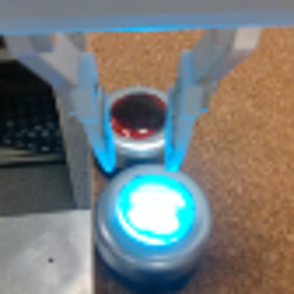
- Any idea how wide the blue light at pixel (155, 208) is?
- 43 mm
- Could you estimate how far the blue light at pixel (155, 208) is from the camera?
- 203 mm
